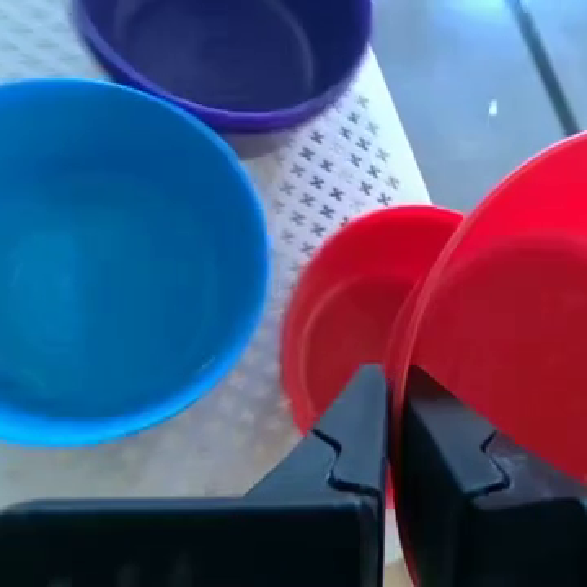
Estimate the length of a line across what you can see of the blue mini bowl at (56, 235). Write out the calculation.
Real size ≈ 11.1 cm
Edges: (53, 80), (53, 444)
Apparent size = 444 − 80 = 364 px
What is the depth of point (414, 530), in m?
0.084
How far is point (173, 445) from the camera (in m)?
0.204
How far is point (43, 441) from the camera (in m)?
0.142
